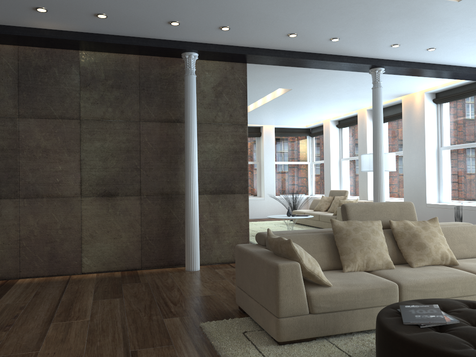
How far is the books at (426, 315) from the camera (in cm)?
237.9
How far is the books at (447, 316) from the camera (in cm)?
237.1
